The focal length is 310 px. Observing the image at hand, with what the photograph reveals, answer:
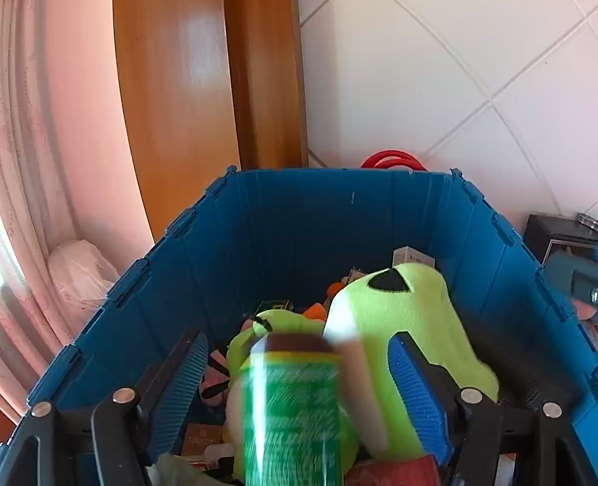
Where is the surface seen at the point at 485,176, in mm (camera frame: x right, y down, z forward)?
(427, -156, 602)

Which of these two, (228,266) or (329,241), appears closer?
(228,266)

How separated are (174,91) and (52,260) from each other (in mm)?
806

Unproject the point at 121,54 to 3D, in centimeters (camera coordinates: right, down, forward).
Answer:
(-39.3, -42.6, 50.9)

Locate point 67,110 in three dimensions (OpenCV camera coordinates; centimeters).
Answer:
(-85.6, -50.6, 82.7)

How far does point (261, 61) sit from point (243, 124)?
5.20 inches

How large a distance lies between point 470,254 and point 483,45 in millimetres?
471

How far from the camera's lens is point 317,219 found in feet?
1.708

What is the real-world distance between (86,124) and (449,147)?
1.128m

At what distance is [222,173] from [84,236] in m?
0.943

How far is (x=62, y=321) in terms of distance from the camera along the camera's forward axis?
0.868m

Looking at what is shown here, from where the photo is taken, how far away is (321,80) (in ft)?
1.961

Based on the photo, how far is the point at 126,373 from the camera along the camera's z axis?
21.7cm

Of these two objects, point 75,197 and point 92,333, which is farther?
point 75,197

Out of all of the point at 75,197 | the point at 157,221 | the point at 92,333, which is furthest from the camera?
the point at 75,197

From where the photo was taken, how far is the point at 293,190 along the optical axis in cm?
50.4

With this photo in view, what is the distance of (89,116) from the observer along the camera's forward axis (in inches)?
32.35

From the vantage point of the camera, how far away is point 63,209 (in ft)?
3.218

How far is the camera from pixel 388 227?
0.511m

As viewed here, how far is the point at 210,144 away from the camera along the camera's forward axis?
57.7 cm

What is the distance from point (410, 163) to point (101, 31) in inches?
39.50

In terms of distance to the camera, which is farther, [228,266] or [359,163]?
[359,163]

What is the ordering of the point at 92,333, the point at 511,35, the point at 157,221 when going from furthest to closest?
the point at 157,221, the point at 511,35, the point at 92,333
